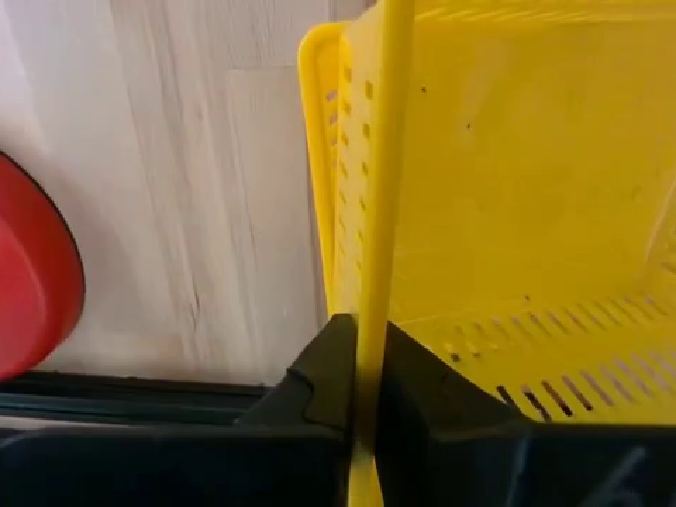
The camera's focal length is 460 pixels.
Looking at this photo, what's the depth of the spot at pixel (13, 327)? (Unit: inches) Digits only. 8.0
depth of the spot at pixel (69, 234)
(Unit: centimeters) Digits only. 20.6
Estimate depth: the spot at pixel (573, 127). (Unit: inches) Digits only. 6.7
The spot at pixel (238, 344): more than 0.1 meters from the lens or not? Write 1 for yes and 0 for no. 1
